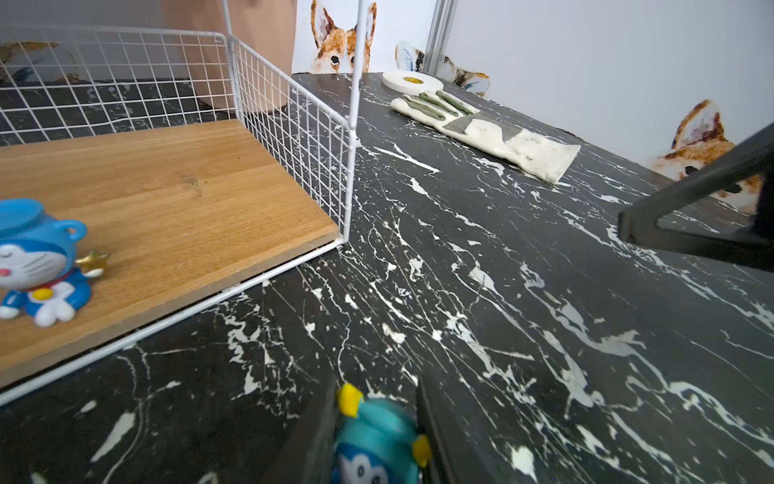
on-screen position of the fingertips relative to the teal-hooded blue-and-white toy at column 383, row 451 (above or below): above
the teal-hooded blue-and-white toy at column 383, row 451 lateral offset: 1 millimeter to the right
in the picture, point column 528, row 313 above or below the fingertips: above
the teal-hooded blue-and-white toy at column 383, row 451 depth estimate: 76 millimeters
